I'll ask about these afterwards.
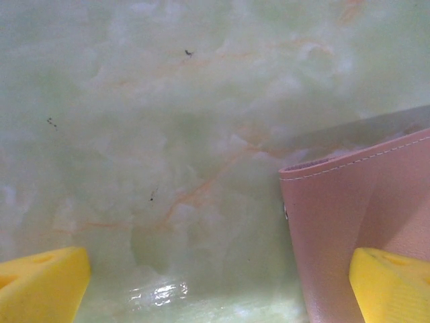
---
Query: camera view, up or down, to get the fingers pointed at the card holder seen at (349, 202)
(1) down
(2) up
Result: (2) up
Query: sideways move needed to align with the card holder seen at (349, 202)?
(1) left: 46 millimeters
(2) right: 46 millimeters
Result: (2) right: 46 millimeters
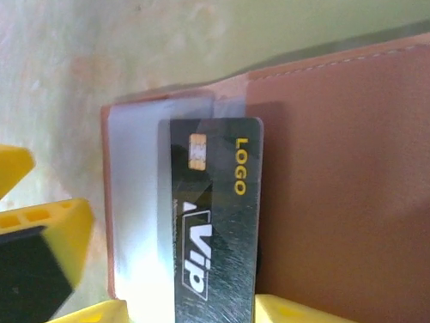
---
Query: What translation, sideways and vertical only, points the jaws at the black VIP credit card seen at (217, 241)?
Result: Right: 8 millimeters; up: 15 millimeters
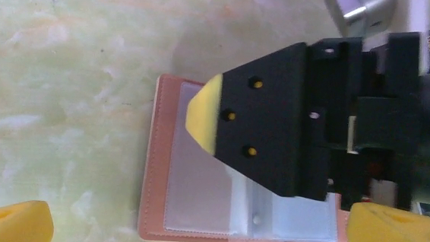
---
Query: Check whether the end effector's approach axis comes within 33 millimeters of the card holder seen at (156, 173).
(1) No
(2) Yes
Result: (1) No
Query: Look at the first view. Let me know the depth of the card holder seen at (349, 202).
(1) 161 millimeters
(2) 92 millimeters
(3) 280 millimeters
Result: (2) 92 millimeters
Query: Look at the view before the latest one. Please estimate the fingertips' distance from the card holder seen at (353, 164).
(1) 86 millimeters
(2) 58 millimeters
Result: (2) 58 millimeters
